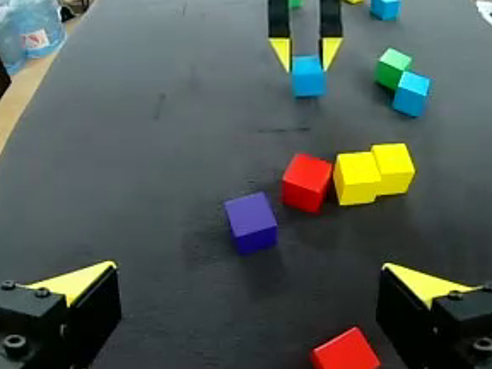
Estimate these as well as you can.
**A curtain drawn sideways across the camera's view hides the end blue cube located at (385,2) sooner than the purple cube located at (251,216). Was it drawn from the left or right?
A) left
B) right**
B

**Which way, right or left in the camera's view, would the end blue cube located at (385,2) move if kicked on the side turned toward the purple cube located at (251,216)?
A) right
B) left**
A

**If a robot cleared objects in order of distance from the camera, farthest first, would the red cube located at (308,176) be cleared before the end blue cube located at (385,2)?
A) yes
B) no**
B

